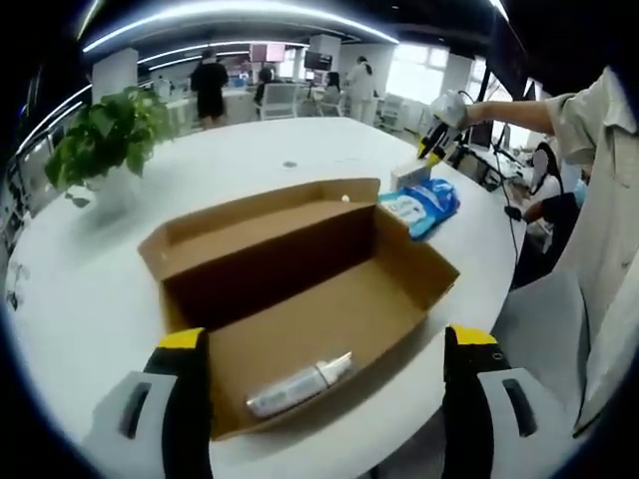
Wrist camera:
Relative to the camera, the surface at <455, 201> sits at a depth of 466 mm.
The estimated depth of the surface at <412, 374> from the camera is 201 mm.
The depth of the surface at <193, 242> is 273 mm.
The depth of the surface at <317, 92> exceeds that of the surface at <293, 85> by 866 mm.
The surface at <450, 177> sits 694 mm from the camera.
